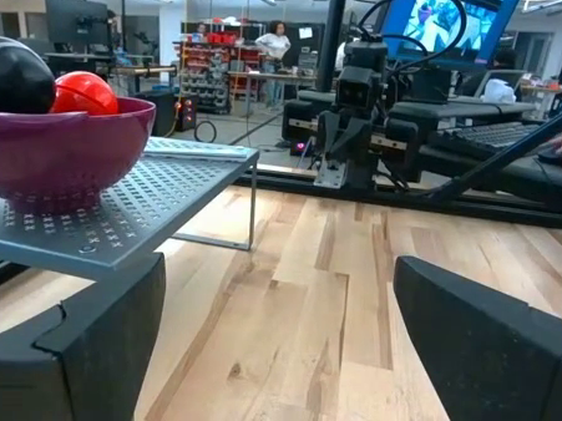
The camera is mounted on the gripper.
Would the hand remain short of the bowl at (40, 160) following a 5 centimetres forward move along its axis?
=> Yes.
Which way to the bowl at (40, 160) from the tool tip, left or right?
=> Left.
